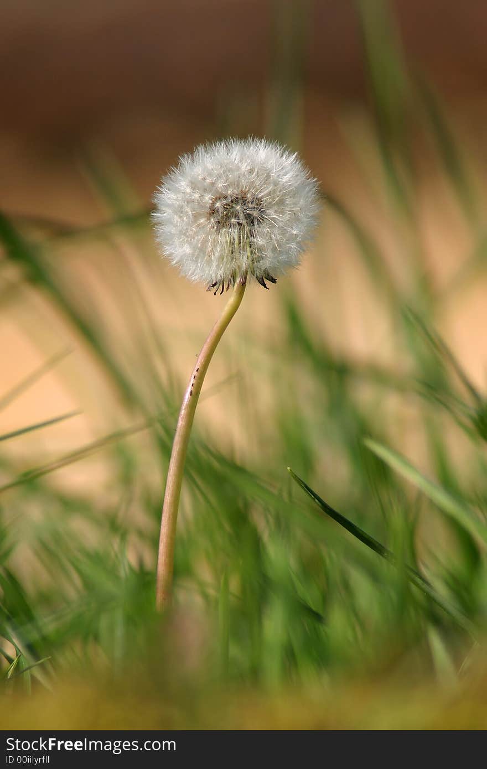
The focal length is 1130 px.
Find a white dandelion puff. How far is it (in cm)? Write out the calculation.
Position in the image: (236, 212)
Opposite edges: (155, 234), (317, 187)
Size in the image = √((317 − 155)² + (234 − 187)²) = 169 px
Actual size ≈ 4.4 cm
Depth = focal length × actual size ÷ size in the image = 1130 × 4.4 ÷ 169 = 29.4 cm
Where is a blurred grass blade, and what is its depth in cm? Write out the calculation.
Position in the image: (384, 554)
Opposite edges: (288, 471), (474, 629)
Size in the image = √((474 − 288)² + (629 − 471)²) = 244 px
Actual size ≈ 5.9 cm
Depth = focal length × actual size ÷ size in the image = 1130 × 5.9 ÷ 244 = 27.3 cm
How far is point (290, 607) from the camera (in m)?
0.29
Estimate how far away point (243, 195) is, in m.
0.29
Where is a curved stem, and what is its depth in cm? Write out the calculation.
Position in the image: (183, 448)
Opposite edges: (157, 607), (241, 278)
Size in the image = √((241 − 157)² + (607 − 278)²) = 340 px
Actual size ≈ 8.2 cm
Depth = focal length × actual size ÷ size in the image = 1130 × 8.2 ÷ 340 = 27.3 cm
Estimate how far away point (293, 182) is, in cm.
29.6
